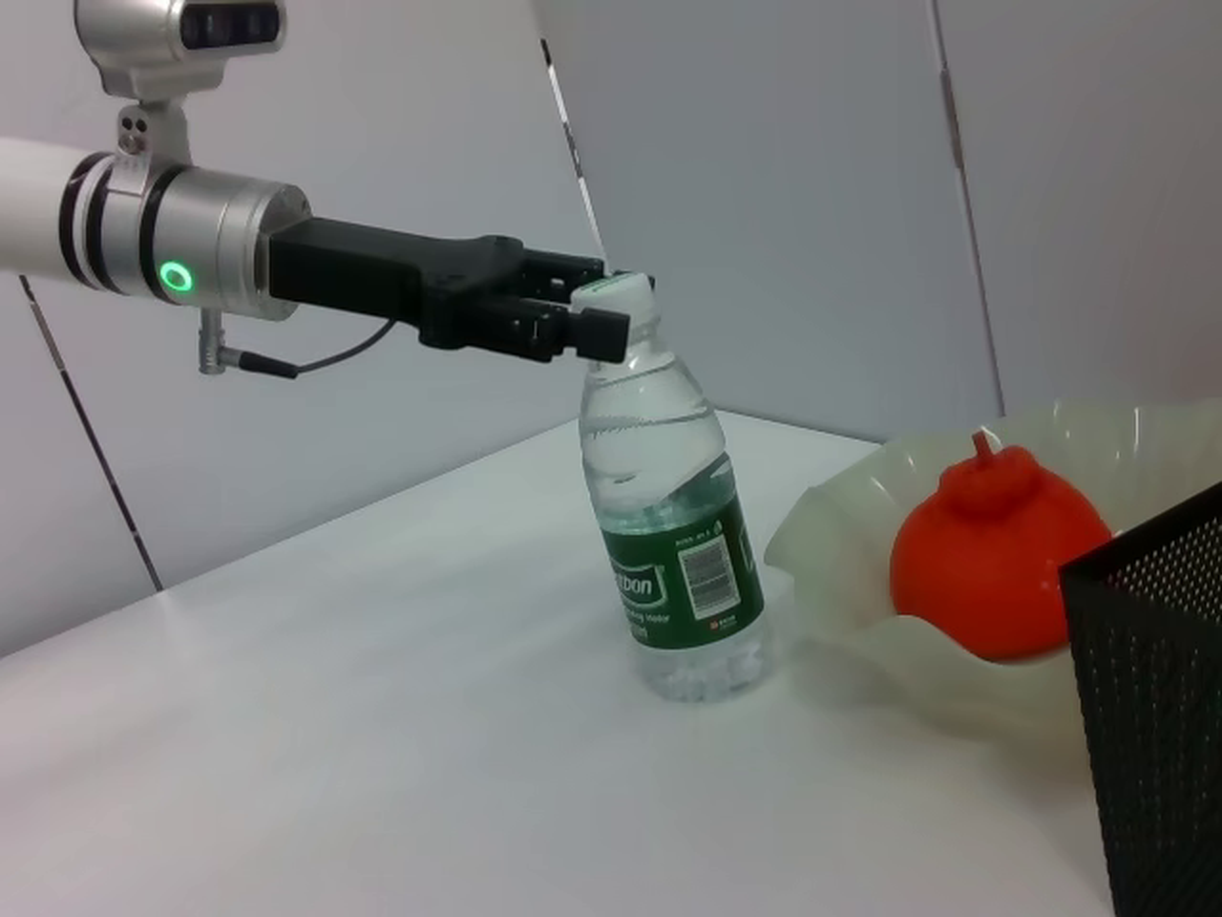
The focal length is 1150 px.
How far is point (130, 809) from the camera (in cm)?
53.3
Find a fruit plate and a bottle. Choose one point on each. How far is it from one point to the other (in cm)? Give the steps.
Fruit plate: pixel (1138, 459), depth ≈ 51.2 cm
Bottle: pixel (659, 476), depth ≈ 45.1 cm
Offset in the image plane ≈ 21.2 cm
Depth offset = 51.2 − 45.1 = 6.1 cm
Straight-line distance = √(offset in the image plane² + depth offset²) = √(21.2² + 6.1²) = 22.1 cm
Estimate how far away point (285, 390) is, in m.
0.847
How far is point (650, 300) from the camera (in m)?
0.451
